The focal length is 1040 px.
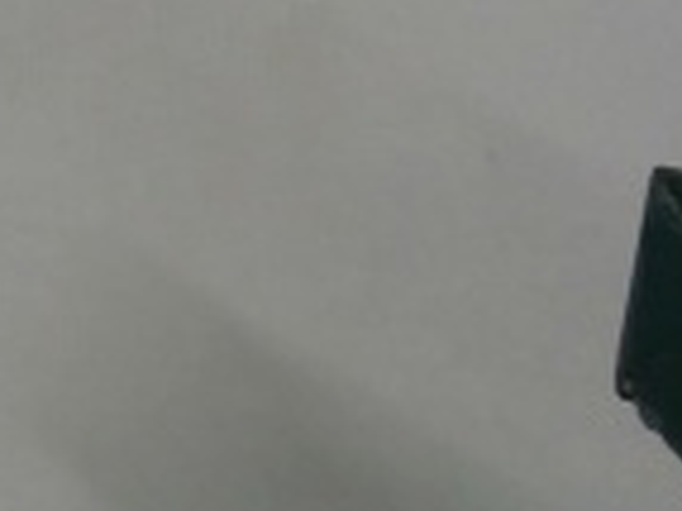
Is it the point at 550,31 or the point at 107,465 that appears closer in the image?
the point at 107,465

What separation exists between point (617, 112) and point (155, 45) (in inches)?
2.85

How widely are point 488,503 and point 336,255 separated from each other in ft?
0.13

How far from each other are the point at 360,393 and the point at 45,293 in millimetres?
46

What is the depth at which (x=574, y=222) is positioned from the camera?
16.4 cm

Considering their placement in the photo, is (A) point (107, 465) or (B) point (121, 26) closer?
(A) point (107, 465)

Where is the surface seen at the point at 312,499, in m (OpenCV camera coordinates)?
(-0.005, 0.032, 0.142)

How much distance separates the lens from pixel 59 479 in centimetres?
13.5

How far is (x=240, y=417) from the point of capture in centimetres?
14.3

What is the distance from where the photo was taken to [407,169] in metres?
0.16

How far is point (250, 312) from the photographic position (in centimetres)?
14.9

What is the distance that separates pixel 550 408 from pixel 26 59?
0.09m

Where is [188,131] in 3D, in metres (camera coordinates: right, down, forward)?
(-0.023, -0.019, 0.156)

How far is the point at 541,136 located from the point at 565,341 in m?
0.03

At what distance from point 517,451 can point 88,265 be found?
63 millimetres

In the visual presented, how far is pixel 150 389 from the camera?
0.465ft

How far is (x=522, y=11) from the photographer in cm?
17.6

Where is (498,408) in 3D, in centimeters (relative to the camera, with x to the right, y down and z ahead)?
(2.0, 2.0, 15.1)

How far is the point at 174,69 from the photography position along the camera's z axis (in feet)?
0.52

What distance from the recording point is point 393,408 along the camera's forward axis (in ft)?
0.49
